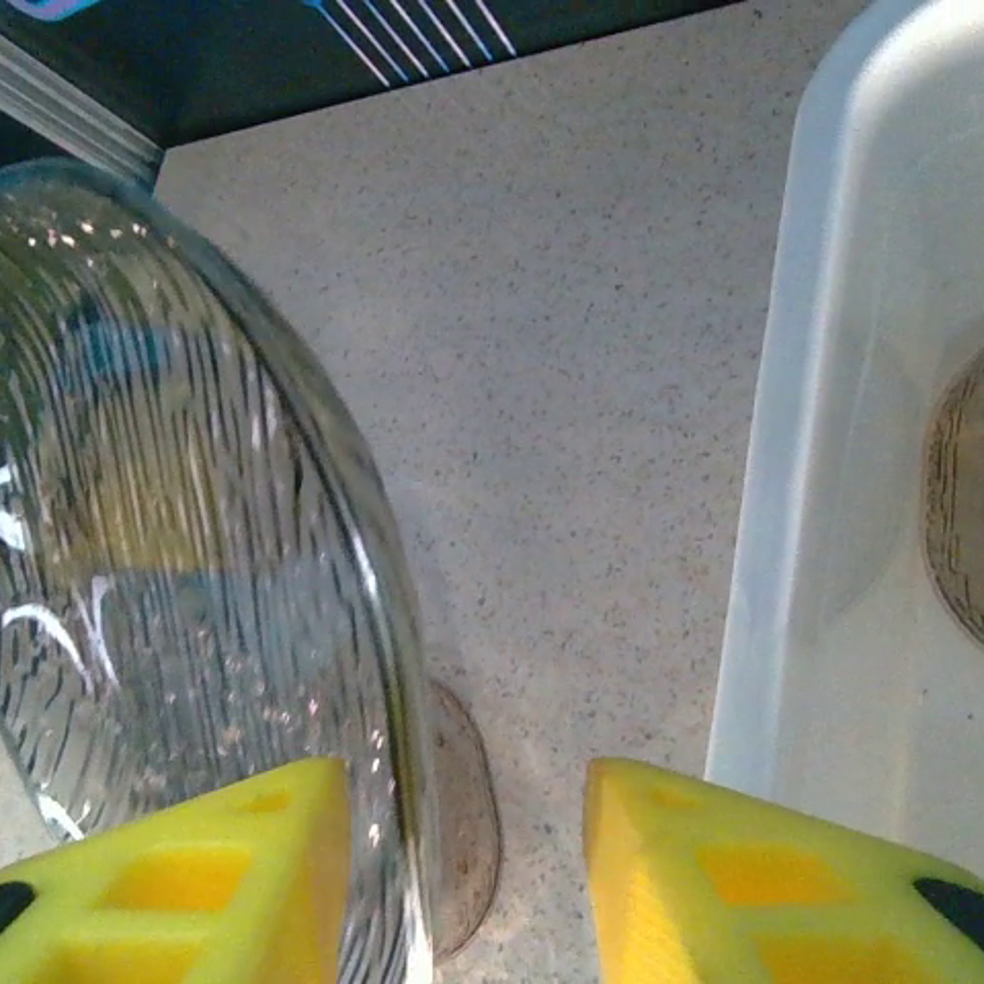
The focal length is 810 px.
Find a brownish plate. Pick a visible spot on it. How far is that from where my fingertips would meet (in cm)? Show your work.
Where the fingertips would meet: pixel (466, 798), depth ≈ 9.3 cm
Brownish plate: pixel (462, 823), depth ≈ 40.4 cm
Forward = object depth − fingertip depth = 40.4 − 9.3 = 31.1 cm
Right of the fingertips ≈ 0.3 cm
Down from the fingertips ≈ 12.9 cm
Total distance = √(forward² + right² + down²) = √(31.1² + 0.3² + 12.9²) = 33.7 cm
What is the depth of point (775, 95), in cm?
40.6
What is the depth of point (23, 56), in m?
0.667
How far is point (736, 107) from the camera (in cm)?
41.6
